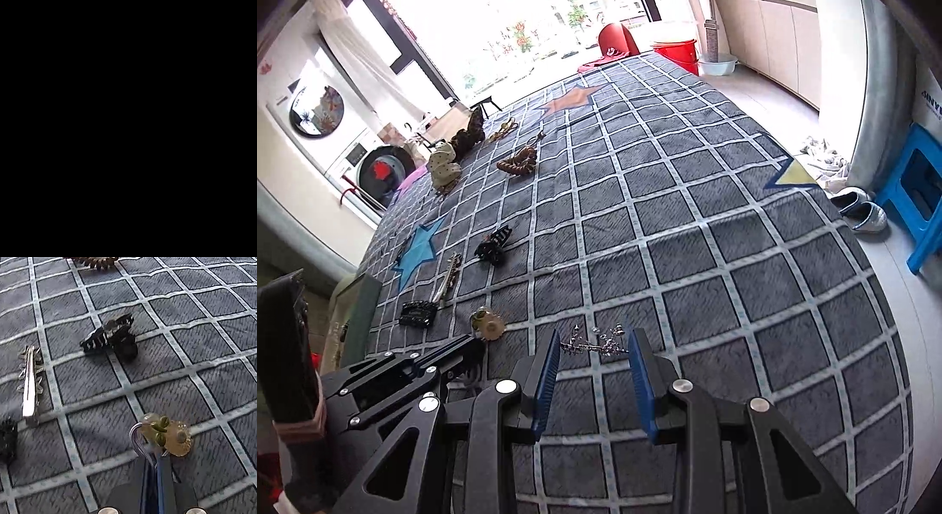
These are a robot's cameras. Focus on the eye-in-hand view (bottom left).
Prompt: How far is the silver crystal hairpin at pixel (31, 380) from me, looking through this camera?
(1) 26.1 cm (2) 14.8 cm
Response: 2

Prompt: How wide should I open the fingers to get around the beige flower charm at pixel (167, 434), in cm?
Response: 1.7 cm.

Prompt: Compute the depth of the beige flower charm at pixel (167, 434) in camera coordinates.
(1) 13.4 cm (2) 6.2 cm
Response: 1

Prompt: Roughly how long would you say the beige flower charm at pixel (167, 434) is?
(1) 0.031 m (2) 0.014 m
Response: 1

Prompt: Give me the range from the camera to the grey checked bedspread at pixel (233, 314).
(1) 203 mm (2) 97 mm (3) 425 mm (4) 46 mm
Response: 1

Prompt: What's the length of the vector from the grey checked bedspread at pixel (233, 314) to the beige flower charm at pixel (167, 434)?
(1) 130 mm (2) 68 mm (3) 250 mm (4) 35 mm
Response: 1

